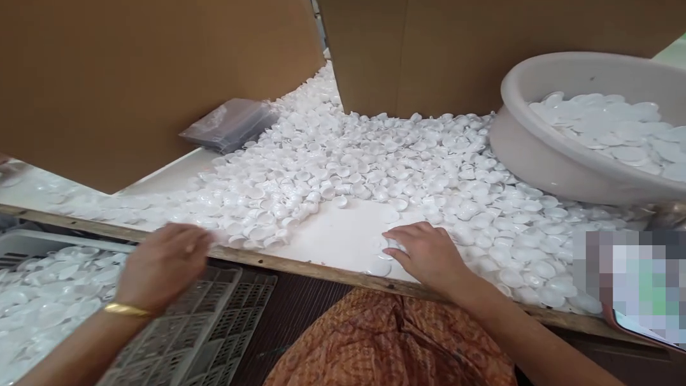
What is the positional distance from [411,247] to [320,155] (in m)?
0.27

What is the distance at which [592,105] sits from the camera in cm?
29.0

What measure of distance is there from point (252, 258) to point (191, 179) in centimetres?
24.8

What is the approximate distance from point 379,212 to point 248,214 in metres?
0.22

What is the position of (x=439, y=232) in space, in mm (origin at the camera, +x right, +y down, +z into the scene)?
(143, 78, 286)

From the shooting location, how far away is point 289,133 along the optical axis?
0.44m

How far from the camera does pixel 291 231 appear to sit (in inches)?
13.54

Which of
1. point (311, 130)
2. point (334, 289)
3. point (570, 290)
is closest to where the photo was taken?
point (570, 290)

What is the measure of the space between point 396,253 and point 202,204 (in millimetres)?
342

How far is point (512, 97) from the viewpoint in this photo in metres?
0.23

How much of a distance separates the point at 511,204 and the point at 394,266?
8.87 inches

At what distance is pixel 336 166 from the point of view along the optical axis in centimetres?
37.7

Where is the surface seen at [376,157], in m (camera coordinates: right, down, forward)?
(0.068, -0.092, 0.394)

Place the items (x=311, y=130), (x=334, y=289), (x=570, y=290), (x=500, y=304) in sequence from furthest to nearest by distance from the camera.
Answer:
(x=334, y=289), (x=311, y=130), (x=570, y=290), (x=500, y=304)

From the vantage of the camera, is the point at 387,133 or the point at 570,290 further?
the point at 387,133

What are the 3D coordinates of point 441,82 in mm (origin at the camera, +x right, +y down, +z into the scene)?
(213, -314, 413)

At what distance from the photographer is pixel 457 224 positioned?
305mm

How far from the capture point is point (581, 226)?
25.4 centimetres

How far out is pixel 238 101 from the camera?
45.8cm

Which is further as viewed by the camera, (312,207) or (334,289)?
(334,289)

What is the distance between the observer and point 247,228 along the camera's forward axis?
0.34 meters

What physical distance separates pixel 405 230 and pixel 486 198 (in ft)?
0.51

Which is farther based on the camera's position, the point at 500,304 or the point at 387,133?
the point at 387,133
